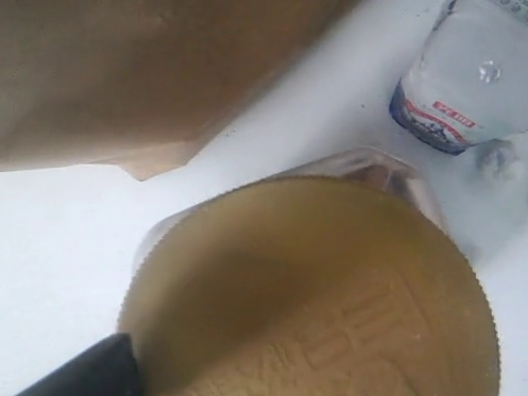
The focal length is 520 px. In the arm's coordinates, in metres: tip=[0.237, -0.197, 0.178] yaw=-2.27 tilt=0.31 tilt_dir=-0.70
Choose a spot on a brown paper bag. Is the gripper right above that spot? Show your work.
Brown paper bag: pixel (128, 84)
Where the gripper would land: (340, 370)
Gap right in the image: about -0.061 m
Gap up in the image: about 0.073 m
Image right, in the arm's axes = (cos(yaw), sin(yaw)) = (cos(-2.27), sin(-2.27)) = (-0.644, -0.765)
Image up, in the arm's axes = (-sin(yaw), cos(yaw)) = (0.765, -0.644)
Move = gap right * image right + gap up * image up = -0.061 * (-0.644, -0.765) + 0.073 * (0.765, -0.644) = (0.095, 0.000) m
Target = tip + move = (0.237, -0.197) + (0.095, 0.000) = (0.332, -0.197) m
Distance to move = sqrt(0.095^2 + 0.000^2) = 0.095 m
Lined up (within 0.02 m)? 0.095 >= 0.02, so no
